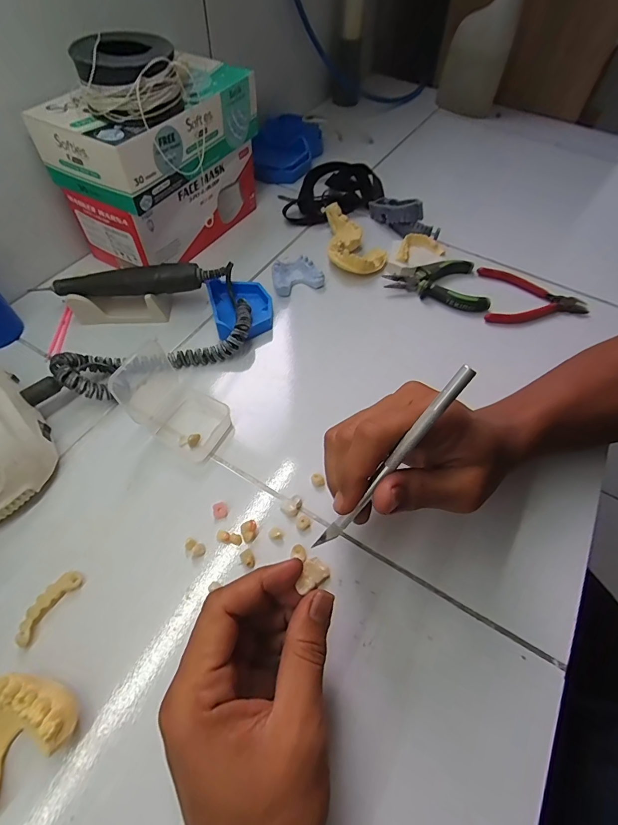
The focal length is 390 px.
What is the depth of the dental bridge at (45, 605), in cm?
26.2
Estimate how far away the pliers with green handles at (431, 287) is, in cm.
45.3
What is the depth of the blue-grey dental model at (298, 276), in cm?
45.1
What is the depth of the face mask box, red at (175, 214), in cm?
46.6
